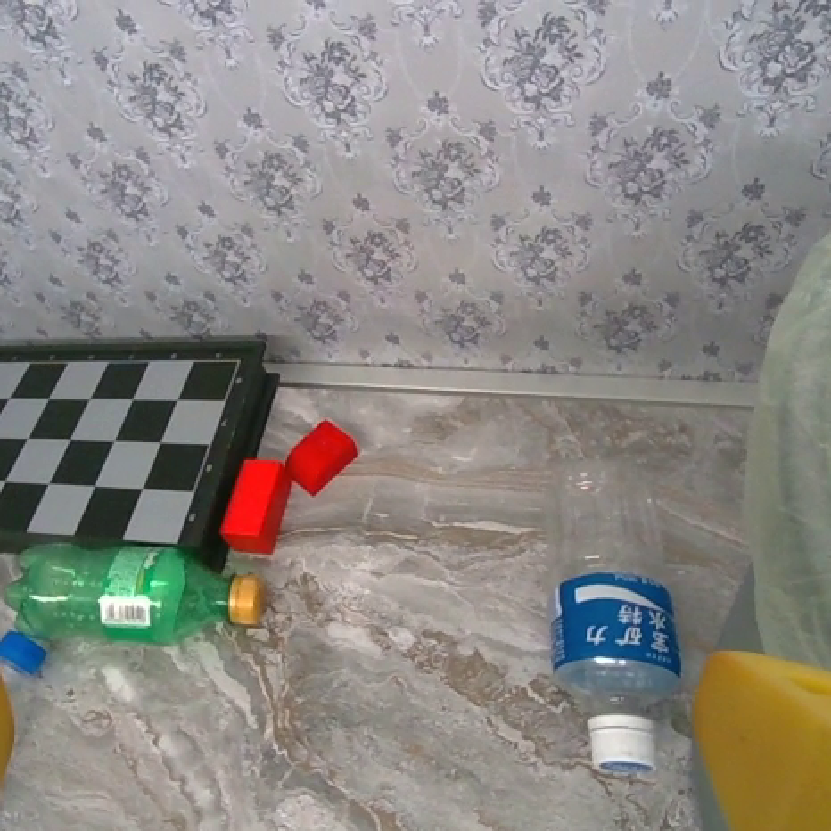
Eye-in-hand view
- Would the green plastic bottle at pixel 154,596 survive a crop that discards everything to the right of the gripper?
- Yes
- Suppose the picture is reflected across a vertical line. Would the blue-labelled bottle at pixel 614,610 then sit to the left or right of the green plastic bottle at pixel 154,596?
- Left
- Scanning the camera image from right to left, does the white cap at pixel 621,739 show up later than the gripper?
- No
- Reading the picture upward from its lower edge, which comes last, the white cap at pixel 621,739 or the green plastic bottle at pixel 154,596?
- The green plastic bottle
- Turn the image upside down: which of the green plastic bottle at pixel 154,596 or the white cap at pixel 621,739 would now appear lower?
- The green plastic bottle
